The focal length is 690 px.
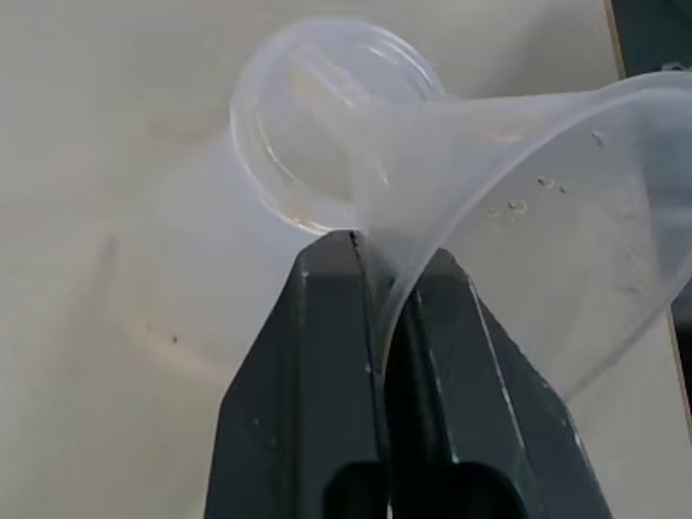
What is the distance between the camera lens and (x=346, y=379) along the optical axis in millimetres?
64

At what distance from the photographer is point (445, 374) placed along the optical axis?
66mm

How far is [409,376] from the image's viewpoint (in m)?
0.07

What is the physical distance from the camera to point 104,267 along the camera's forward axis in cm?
22.7

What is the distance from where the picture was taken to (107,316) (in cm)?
22.4

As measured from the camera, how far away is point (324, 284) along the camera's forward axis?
7.4cm

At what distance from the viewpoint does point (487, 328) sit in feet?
0.23

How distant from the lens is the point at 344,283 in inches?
2.91
